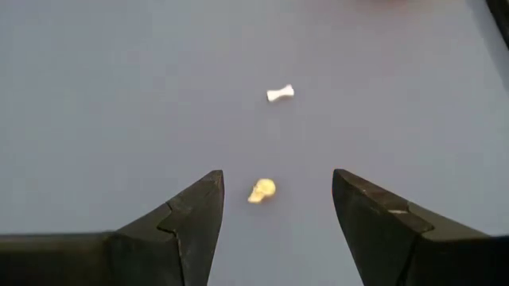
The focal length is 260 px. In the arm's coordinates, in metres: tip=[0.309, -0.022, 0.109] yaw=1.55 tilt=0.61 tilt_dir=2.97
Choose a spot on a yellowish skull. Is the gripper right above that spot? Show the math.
Yellowish skull: pixel (262, 191)
Spot straight below the gripper: (253, 193)
Error right in the picture: about 0.006 m
Error up in the picture: about 0.001 m
Picture right, in the arm's axes = (cos(yaw), sin(yaw)) = (cos(1.55), sin(1.55)) = (0.021, 1.000)
Picture up, in the arm's axes = (-sin(yaw), cos(yaw)) = (-1.000, 0.021)
Move = error right * picture right + error up * picture up = 0.006 * (0.021, 1.000) + 0.001 * (-1.000, 0.021) = (-0.001, 0.006) m
Target = tip + move = (0.309, -0.022) + (-0.001, 0.006) = (0.308, -0.016) m
Length of the move = sqrt((-0.001)^2 + 0.006^2) = 0.006 m
Lined up (within 0.02 m)? 0.006 < 0.02, so yes
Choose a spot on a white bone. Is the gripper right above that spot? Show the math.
White bone: pixel (280, 94)
Spot straight below the gripper: (253, 193)
Error right in the picture: about 0.024 m
Error up in the picture: about 0.088 m
Picture right, in the arm's axes = (cos(yaw), sin(yaw)) = (cos(1.55), sin(1.55)) = (0.021, 1.000)
Picture up, in the arm's axes = (-sin(yaw), cos(yaw)) = (-1.000, 0.021)
Move = error right * picture right + error up * picture up = 0.024 * (0.021, 1.000) + 0.088 * (-1.000, 0.021) = (-0.087, 0.026) m
Target = tip + move = (0.309, -0.022) + (-0.087, 0.026) = (0.222, 0.004) m
Length of the move = sqrt((-0.087)^2 + 0.026^2) = 0.091 m
Lined up (within 0.02 m)? 0.091 >= 0.02, so no
